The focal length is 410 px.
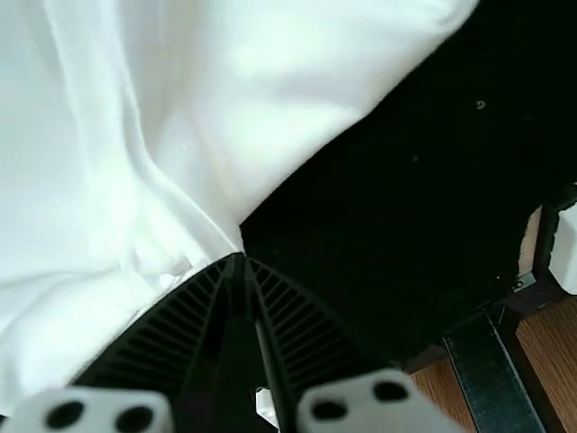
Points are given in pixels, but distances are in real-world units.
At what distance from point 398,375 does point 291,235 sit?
0.119 meters

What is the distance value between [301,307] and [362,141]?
89mm

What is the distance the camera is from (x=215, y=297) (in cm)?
11.0

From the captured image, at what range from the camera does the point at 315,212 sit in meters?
0.189

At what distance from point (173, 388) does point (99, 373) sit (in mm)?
15

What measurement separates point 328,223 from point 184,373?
120mm

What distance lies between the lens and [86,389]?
0.076 m

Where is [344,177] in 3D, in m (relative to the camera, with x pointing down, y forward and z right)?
(-0.015, 0.180, 0.029)

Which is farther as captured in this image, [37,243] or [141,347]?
[37,243]

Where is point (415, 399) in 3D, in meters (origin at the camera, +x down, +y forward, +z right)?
(0.034, 0.074, 0.025)

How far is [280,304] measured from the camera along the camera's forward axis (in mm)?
109

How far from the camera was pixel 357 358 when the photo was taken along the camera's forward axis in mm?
87

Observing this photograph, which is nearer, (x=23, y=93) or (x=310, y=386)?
(x=310, y=386)

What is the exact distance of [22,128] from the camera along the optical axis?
14.6 cm

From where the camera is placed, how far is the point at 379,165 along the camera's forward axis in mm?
178

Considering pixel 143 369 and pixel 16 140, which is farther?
pixel 16 140

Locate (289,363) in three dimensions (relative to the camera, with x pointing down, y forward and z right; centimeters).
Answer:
(3.3, 8.8, 0.3)

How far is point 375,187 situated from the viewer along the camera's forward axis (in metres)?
0.184

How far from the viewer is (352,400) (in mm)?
74

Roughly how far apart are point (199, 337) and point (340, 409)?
0.119ft
